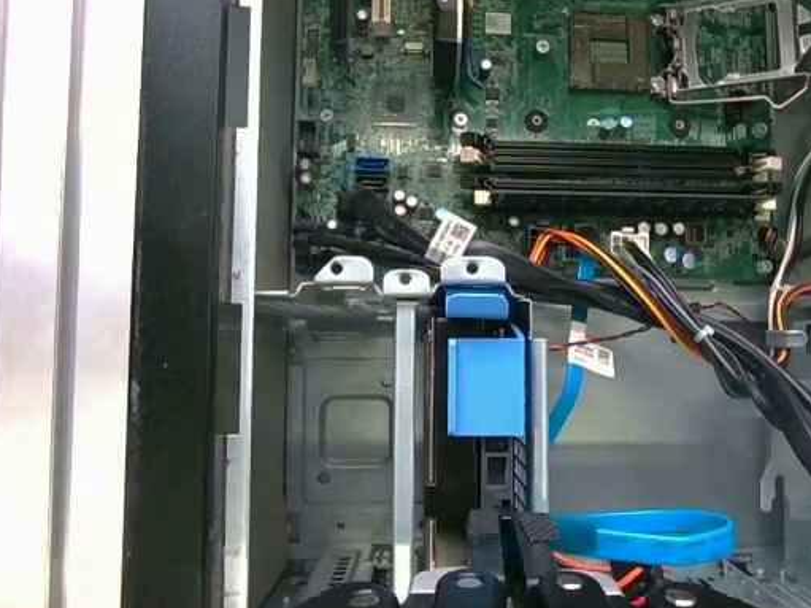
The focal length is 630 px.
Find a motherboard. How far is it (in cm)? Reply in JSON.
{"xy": [489, 50], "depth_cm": 32.1}
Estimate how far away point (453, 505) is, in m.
0.169
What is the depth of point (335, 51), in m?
0.313
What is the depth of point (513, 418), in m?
0.167
